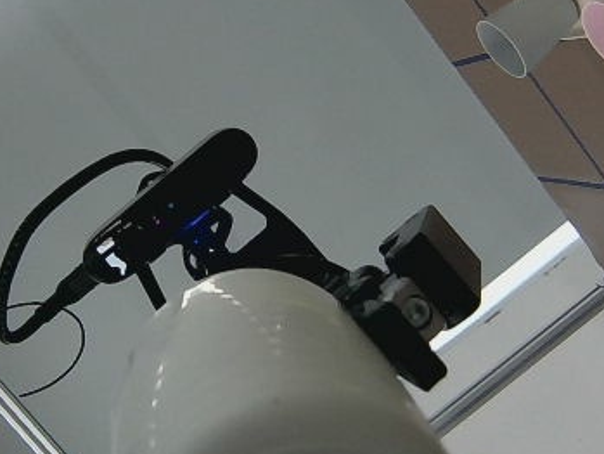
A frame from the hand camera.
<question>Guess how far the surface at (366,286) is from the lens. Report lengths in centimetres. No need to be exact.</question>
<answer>24 cm</answer>
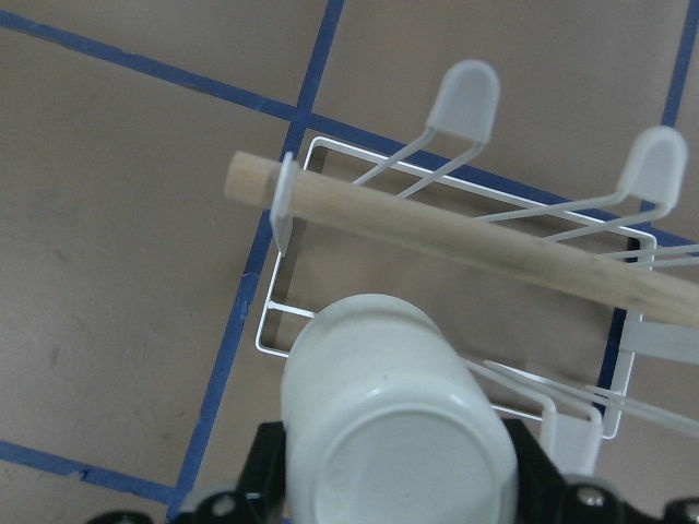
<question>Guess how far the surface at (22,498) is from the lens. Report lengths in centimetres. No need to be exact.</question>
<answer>28 cm</answer>
